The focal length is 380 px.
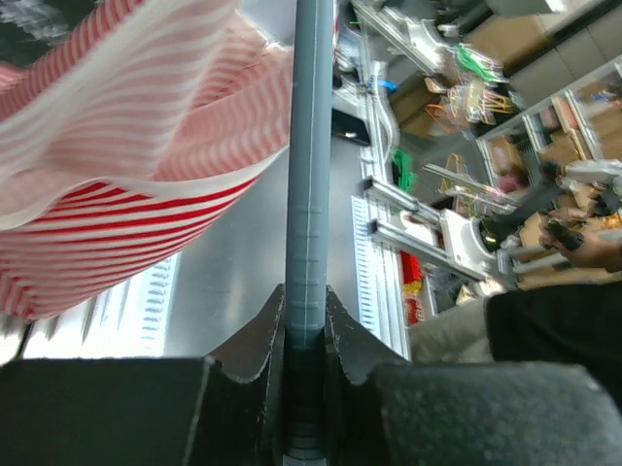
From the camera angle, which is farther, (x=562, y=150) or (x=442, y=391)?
(x=562, y=150)

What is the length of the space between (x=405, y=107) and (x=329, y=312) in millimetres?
3637

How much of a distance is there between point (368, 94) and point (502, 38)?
4599 mm

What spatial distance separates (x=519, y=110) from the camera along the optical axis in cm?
470.1

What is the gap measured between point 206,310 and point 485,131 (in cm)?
530.1

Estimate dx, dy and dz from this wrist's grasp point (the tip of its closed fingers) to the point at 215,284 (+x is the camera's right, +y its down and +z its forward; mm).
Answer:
(-129, 46, 362)

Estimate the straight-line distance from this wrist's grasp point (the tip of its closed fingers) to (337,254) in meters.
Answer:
0.550

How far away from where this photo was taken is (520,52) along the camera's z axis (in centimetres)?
455.4

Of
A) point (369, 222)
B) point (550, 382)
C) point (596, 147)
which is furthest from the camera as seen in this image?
point (596, 147)

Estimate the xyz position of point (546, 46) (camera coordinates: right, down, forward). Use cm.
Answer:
(275.5, -224.3, 440.5)

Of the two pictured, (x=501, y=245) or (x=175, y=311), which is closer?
(x=175, y=311)

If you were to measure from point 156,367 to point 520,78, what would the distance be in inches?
224.58

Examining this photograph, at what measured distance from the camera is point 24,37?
18.43 inches

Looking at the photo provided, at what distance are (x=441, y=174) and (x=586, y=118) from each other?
2742 mm

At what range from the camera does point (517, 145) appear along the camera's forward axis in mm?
4623

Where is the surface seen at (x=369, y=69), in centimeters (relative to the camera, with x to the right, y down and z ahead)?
(16.2, -47.3, 106.5)

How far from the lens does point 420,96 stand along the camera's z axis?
3349 mm

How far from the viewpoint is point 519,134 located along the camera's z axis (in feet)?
15.296

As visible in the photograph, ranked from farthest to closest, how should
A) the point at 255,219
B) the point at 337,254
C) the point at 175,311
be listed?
the point at 337,254, the point at 255,219, the point at 175,311

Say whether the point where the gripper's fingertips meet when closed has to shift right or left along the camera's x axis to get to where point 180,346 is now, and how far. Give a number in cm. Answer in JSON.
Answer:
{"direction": "left", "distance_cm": 15.6}

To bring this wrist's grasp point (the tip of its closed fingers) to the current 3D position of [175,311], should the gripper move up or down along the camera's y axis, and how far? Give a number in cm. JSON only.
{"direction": "down", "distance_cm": 7.2}

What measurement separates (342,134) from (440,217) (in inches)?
15.88

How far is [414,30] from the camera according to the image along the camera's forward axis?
54.48 inches

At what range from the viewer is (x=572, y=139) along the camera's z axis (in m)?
4.164

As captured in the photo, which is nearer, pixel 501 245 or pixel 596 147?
pixel 501 245

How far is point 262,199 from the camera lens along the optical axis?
62.4cm

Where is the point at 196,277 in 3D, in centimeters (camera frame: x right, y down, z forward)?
(-15.2, 5.3, 49.8)
